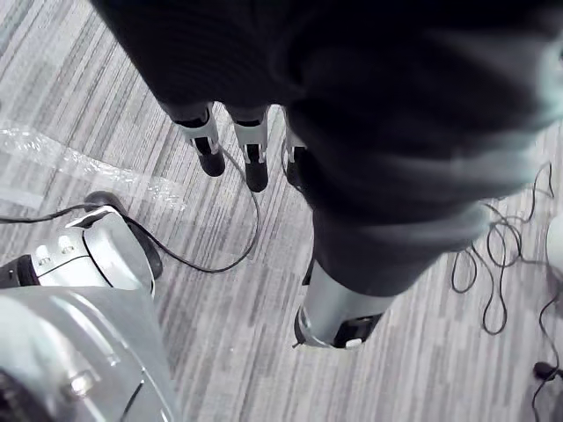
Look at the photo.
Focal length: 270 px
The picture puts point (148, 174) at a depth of 0.560 m.
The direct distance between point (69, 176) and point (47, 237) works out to 0.120 m.
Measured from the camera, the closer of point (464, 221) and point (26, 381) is point (464, 221).
